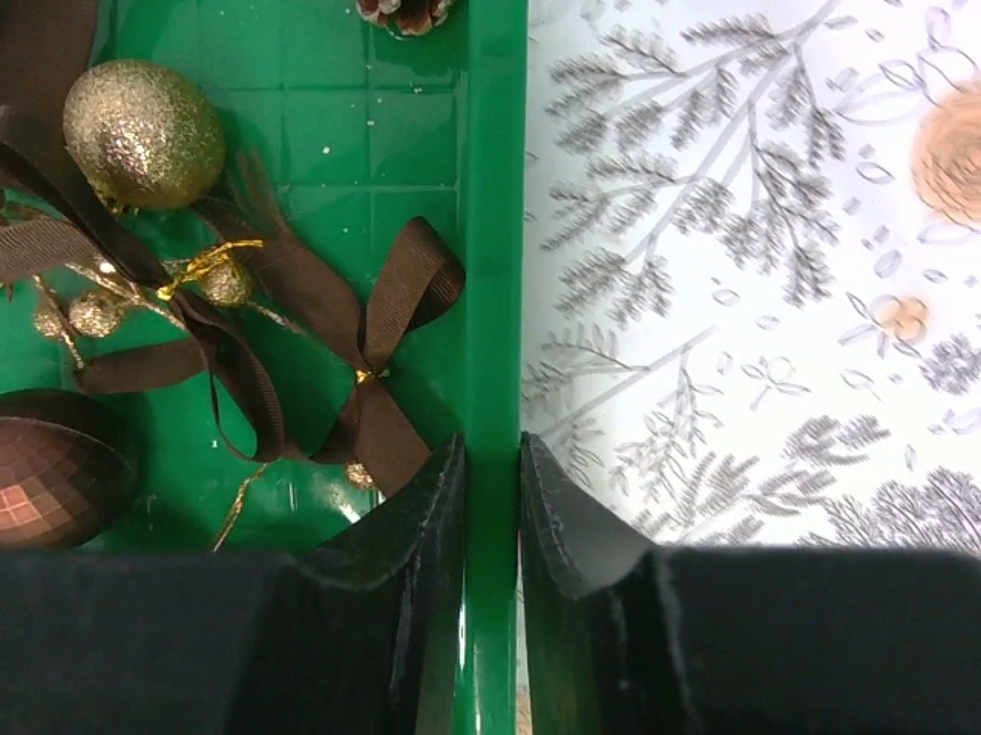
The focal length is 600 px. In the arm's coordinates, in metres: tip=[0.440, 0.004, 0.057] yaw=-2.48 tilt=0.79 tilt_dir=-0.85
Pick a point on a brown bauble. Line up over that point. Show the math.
Brown bauble: at (69, 455)
Where the gripper would land: (489, 452)
Gap right in the image ~ -0.125 m
Gap up in the image ~ -0.006 m
Image right, in the arm's axes = (cos(yaw), sin(yaw)) = (cos(-2.48), sin(-2.48)) = (-0.789, -0.614)
Image up, in the arm's axes = (-sin(yaw), cos(yaw)) = (0.614, -0.789)
Move = gap right * image right + gap up * image up = -0.125 * (-0.789, -0.614) + (-0.006) * (0.614, -0.789) = (0.095, 0.081) m
Target = tip + move = (0.440, 0.004) + (0.095, 0.081) = (0.535, 0.085) m
Distance to move = sqrt(0.095**2 + 0.081**2) = 0.125 m
Lined up to begin with (within 0.02 m)? 0.125 >= 0.02, so no
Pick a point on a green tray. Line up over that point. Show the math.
Green tray: at (376, 129)
Where the gripper would land: (489, 452)
Gap right in the image ~ -0.037 m
Gap up in the image ~ 0.092 m
Image right, in the arm's axes = (cos(yaw), sin(yaw)) = (cos(-2.48), sin(-2.48)) = (-0.789, -0.614)
Image up, in the arm's axes = (-sin(yaw), cos(yaw)) = (0.614, -0.789)
Move = gap right * image right + gap up * image up = -0.037 * (-0.789, -0.614) + 0.092 * (0.614, -0.789) = (0.086, -0.050) m
Target = tip + move = (0.440, 0.004) + (0.086, -0.050) = (0.526, -0.046) m
Distance to move = sqrt(0.086**2 + (-0.050)**2) = 0.099 m
Lined up to begin with (within 0.02 m)? 0.099 >= 0.02, so no
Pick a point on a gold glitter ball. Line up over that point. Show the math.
Gold glitter ball: at (144, 138)
Where the gripper would land: (489, 452)
Gap right in the image ~ -0.097 m
Gap up in the image ~ 0.084 m
Image right, in the arm's axes = (cos(yaw), sin(yaw)) = (cos(-2.48), sin(-2.48)) = (-0.789, -0.614)
Image up, in the arm's axes = (-sin(yaw), cos(yaw)) = (0.614, -0.789)
Move = gap right * image right + gap up * image up = -0.097 * (-0.789, -0.614) + 0.084 * (0.614, -0.789) = (0.128, -0.007) m
Target = tip + move = (0.440, 0.004) + (0.128, -0.007) = (0.568, -0.003) m
Distance to move = sqrt(0.128**2 + (-0.007)**2) = 0.128 m
Lined up to begin with (within 0.02 m)? 0.128 >= 0.02, so no
